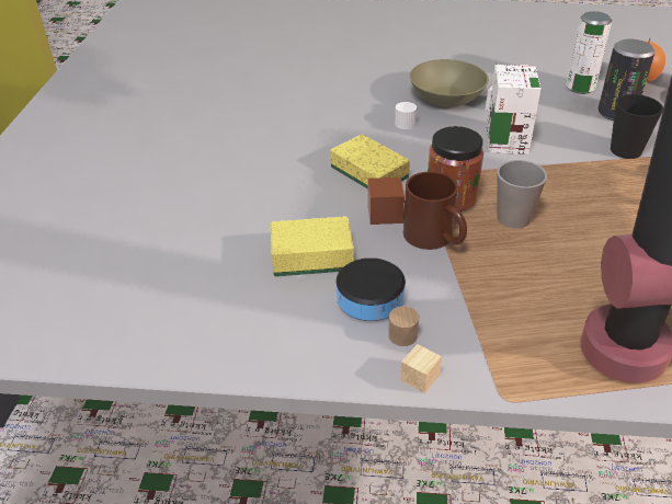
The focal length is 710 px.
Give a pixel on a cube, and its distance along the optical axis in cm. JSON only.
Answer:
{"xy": [421, 368], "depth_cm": 75.8}

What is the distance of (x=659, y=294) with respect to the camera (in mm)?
698

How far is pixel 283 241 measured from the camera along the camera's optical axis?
0.915 meters

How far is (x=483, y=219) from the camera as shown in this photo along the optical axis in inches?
39.63

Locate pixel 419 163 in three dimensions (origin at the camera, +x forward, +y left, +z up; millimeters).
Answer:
(1120, -131, 139)

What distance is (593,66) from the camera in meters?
1.248

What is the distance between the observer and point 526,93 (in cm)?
106.8

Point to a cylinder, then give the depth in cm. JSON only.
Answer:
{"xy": [403, 325], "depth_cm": 80.7}

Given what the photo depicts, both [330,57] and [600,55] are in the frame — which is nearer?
[600,55]

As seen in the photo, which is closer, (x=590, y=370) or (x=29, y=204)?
(x=590, y=370)

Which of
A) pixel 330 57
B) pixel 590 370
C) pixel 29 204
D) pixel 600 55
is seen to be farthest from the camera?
pixel 330 57

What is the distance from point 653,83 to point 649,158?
27.0cm

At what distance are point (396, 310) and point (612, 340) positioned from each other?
0.244 meters

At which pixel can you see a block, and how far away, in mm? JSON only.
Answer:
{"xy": [385, 201], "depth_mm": 978}

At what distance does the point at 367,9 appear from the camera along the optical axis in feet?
5.236

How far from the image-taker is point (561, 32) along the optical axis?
1.493 metres

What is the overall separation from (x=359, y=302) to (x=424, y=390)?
0.441ft

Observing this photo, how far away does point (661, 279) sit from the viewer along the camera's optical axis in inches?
27.19

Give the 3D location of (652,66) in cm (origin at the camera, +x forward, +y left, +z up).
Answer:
(126.8, -57.0, 33.4)

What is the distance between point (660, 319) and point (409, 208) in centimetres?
34.1

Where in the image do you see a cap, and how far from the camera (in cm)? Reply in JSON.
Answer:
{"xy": [406, 115], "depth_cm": 118.3}
